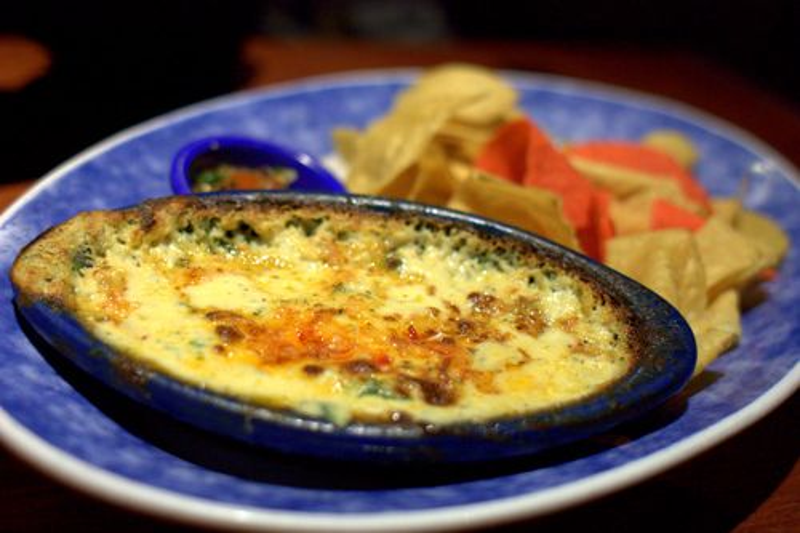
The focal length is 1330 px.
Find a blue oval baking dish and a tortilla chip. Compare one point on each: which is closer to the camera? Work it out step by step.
Blue oval baking dish: at (399, 437), depth ~ 35.4 cm
Tortilla chip: at (516, 207), depth ~ 49.4 cm
Compare the depths: 35.4 < 49.4
Closer: blue oval baking dish
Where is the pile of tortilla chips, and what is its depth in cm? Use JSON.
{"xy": [572, 192], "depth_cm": 52.2}
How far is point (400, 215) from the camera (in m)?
0.450
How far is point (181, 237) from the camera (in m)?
0.424
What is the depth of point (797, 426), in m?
0.446
